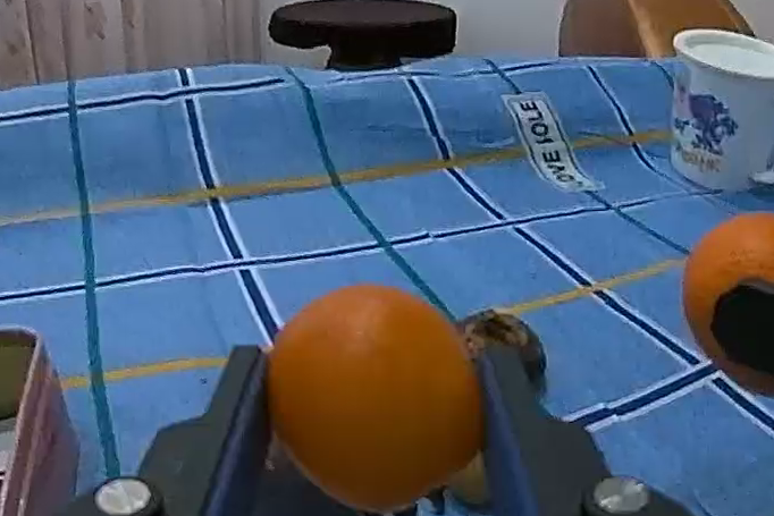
Prompt: To pick up the small orange at column 370, row 374, how wide is it across in centimeters? Round it. Reply in plain English.
Response: A gripper closing on the small orange at column 370, row 374 needs an opening of about 3 cm.

Prompt: Which of these two is further from the camera: the stool, the small orange at column 370, row 374? Reply in plain English.
Response: Of the stool and the small orange at column 370, row 374, the camera is farther from the stool.

Prompt: Estimate the real-world distance between the small orange at column 370, row 374 and the stool at column 364, row 31. (Unit: centimeters) Round it. Reply in plain English.
Response: The 3D distance between the small orange at column 370, row 374 and the stool at column 364, row 31 comes to 204 cm.

